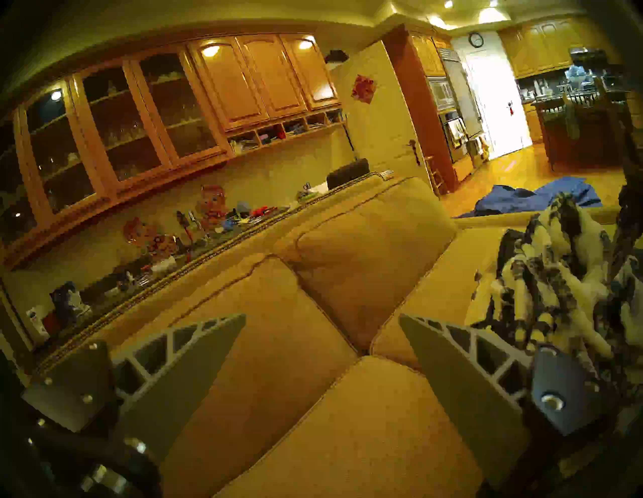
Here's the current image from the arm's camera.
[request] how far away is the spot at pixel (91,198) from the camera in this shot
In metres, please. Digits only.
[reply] 1.23
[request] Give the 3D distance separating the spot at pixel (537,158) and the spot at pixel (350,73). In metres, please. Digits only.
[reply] 3.09
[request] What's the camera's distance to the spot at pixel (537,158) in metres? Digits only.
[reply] 3.15
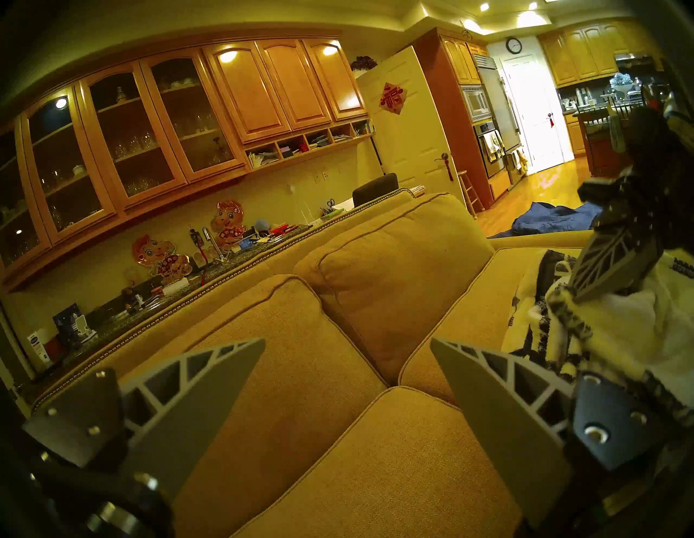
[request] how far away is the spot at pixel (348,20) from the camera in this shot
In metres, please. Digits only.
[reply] 2.11
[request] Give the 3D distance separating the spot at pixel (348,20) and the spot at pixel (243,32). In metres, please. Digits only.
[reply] 1.08
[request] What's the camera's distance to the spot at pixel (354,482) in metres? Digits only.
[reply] 0.32
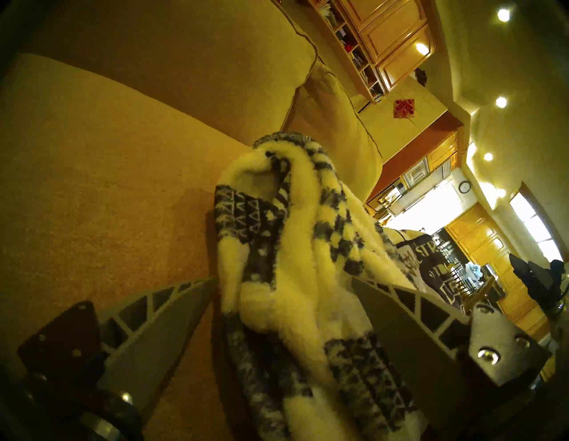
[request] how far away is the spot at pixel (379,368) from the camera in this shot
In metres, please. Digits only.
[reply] 0.10
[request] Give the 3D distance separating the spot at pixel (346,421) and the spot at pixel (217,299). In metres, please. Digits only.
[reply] 0.09
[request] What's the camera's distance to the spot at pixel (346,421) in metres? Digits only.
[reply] 0.08
